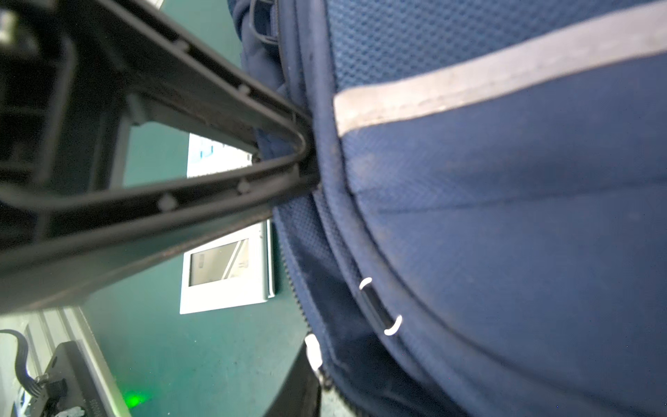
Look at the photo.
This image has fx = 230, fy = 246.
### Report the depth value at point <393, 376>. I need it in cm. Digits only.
7

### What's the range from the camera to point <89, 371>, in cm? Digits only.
22

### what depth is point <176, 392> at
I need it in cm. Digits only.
18

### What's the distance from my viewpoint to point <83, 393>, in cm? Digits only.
21

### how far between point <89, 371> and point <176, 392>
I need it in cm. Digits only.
12

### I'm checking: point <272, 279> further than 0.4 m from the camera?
nope

